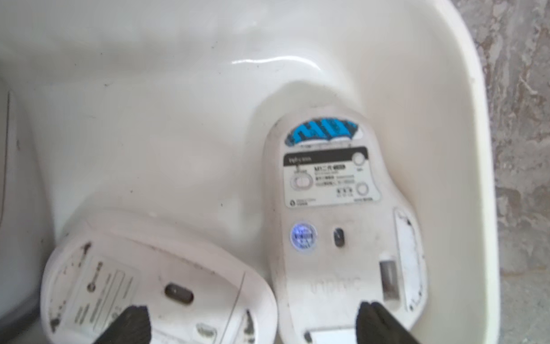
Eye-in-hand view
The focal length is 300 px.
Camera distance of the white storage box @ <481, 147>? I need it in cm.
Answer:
Depth: 10.5 cm.
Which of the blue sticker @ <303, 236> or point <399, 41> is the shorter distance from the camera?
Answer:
Point <399, 41> is the nearer one.
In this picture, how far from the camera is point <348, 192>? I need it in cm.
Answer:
It's 13.5 cm away.
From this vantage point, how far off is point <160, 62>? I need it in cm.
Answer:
Somewhere near 13.1 cm.
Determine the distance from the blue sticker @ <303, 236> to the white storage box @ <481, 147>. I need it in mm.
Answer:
Around 71 mm.
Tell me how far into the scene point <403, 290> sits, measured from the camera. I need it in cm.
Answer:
I'd estimate 13.4 cm.
